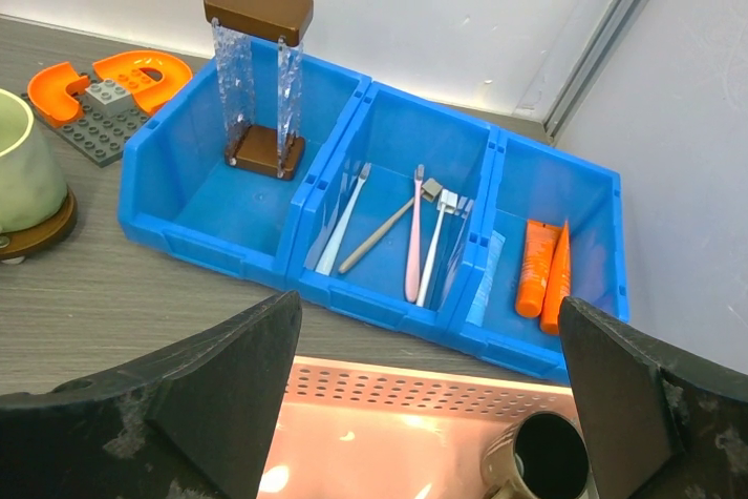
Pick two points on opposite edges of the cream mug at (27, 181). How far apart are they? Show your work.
Actual size ≈ 10.1 cm
Edge pixels: (27, 105), (27, 228)
Size in pixels = 228 - 105 = 123 px
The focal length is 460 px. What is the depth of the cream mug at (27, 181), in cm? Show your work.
Distance = focal length * actual size / size in pixels = 460 * 10.1 / 123 = 37.8 cm
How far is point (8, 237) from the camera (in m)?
0.379
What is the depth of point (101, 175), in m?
0.468
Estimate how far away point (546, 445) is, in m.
0.378
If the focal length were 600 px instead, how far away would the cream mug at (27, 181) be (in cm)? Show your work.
Distance = focal length * actual size / size in pixels = 600 * 10.1 / 123 = 49.3 cm
